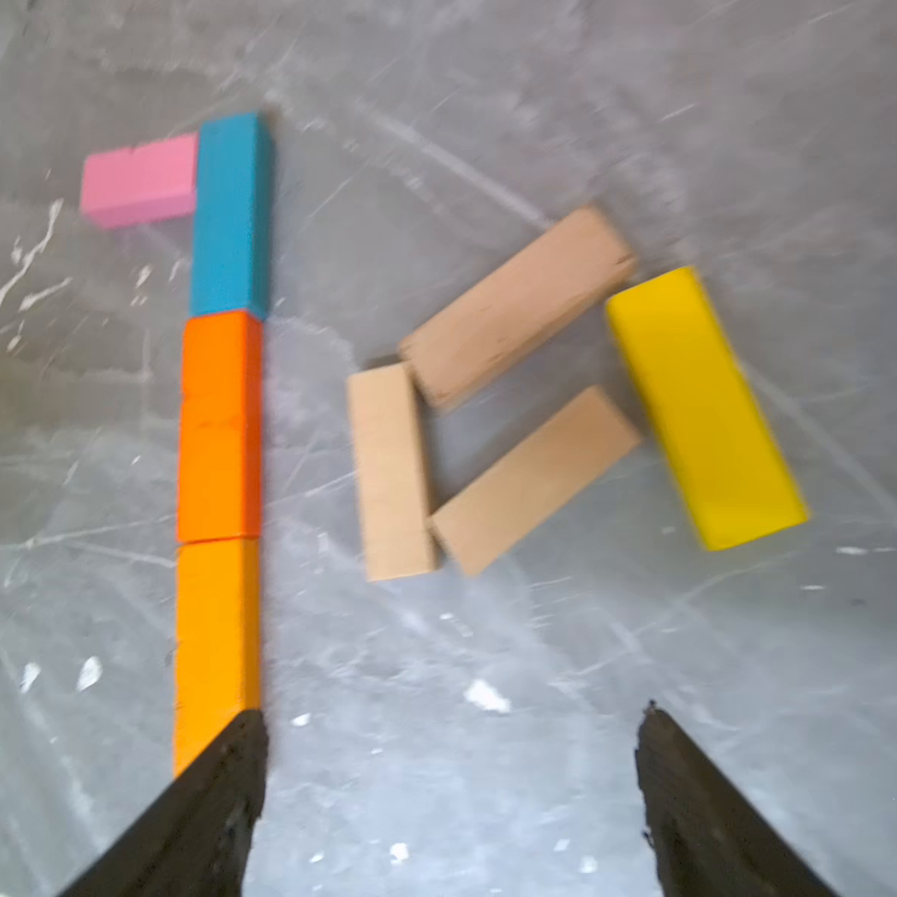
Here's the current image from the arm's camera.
Q1. How far off is the yellow block from the fingertips in each gripper direction? Use a full sentence.
A1. To bring the fingertips to the yellow block, the gripper must move 0.089 meters to the right, 0.023 meters up and 0.099 meters forward.

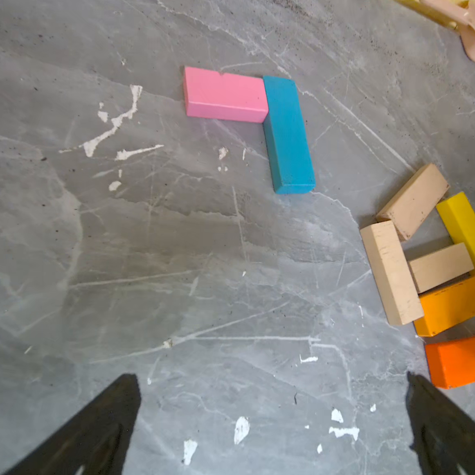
Q2. How far off is the pink block at [225, 95] from the fingertips in each gripper direction? Use a full sentence.
A2. To bring the fingertips to the pink block at [225, 95], the gripper must move 0.030 meters to the left, 0.083 meters up and 0.158 meters forward.

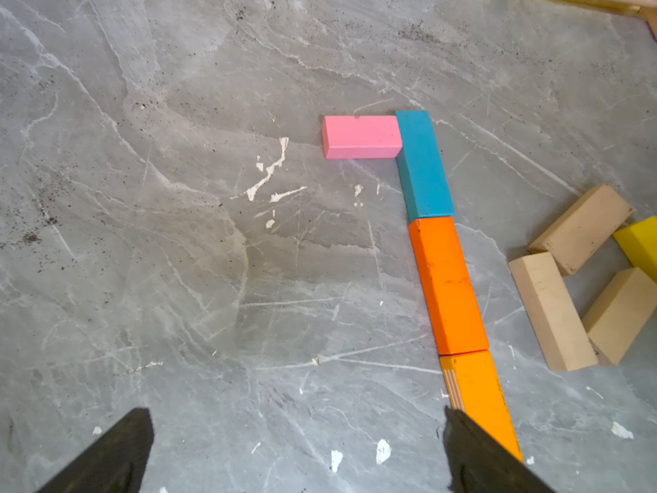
Q3. How far off is the pink block at [362, 135] from the fingertips in each gripper direction? Use a full sentence.
A3. To bring the fingertips to the pink block at [362, 135], the gripper must move 0.055 meters to the right, 0.061 meters up and 0.188 meters forward.

